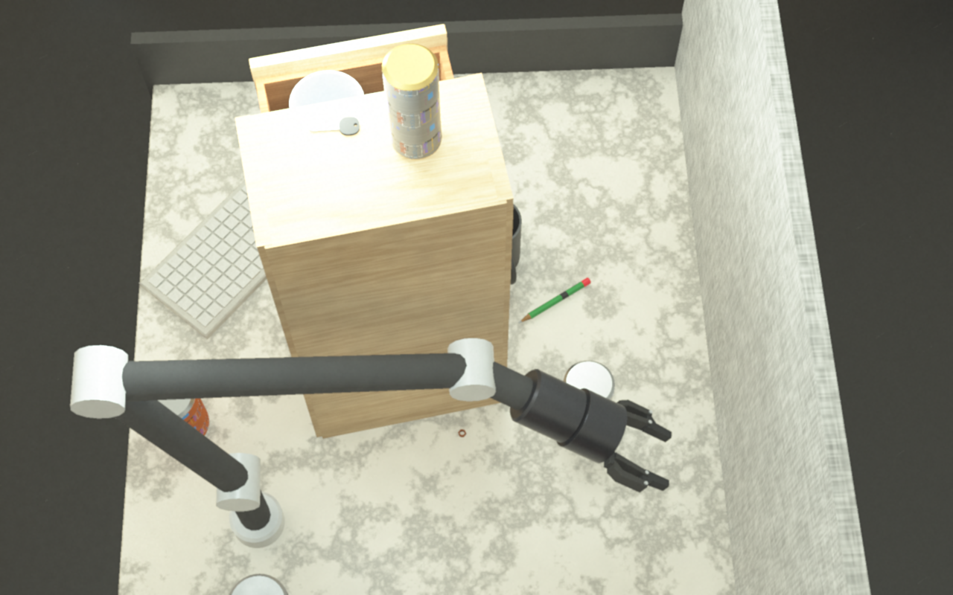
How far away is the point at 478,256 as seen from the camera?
5.005 feet

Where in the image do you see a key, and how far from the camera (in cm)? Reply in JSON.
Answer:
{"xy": [342, 126], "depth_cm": 146.7}

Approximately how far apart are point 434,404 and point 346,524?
0.635 feet

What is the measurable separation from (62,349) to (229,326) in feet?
2.870

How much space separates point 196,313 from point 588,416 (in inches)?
24.73

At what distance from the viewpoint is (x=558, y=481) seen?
1886 millimetres

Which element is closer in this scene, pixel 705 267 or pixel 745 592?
pixel 745 592

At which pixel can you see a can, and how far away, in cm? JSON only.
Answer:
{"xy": [412, 100], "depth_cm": 135.0}

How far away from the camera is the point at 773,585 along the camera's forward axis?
1593 millimetres

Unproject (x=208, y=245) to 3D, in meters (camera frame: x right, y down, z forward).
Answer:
(-0.379, -0.074, 2.022)

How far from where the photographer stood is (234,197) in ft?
6.736

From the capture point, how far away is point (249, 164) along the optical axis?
1451 mm

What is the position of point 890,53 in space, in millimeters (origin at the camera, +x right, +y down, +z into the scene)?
(872, -514, 3014)

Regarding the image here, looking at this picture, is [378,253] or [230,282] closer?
[378,253]

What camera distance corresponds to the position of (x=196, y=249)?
6.630 ft

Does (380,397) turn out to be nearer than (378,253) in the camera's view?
No

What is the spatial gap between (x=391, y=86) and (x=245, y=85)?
0.868m

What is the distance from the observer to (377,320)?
1.616 meters

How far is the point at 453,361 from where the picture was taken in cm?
159.5
